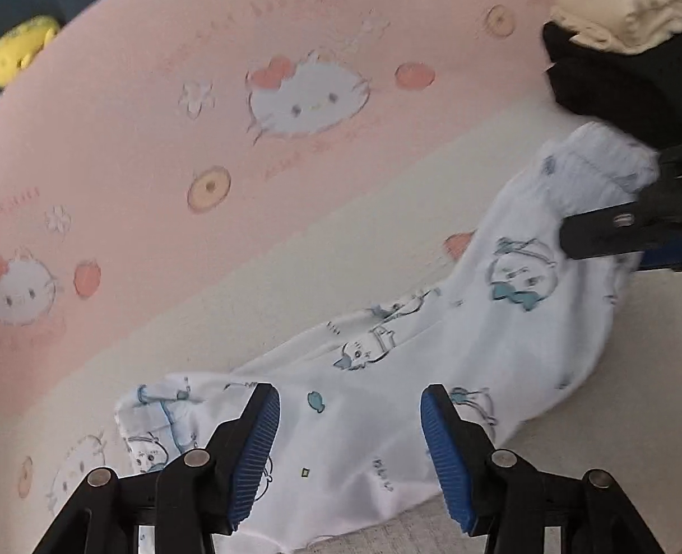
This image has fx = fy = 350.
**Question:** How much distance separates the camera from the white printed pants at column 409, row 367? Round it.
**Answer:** 18 cm

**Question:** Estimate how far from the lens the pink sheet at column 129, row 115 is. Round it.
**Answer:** 39 cm

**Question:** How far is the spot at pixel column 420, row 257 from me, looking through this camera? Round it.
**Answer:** 27 cm

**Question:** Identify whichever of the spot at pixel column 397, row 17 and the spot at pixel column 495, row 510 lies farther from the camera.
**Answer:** the spot at pixel column 397, row 17

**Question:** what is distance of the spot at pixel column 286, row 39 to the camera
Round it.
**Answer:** 42 cm

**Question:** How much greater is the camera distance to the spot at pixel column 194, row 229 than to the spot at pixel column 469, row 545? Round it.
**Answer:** 28 cm

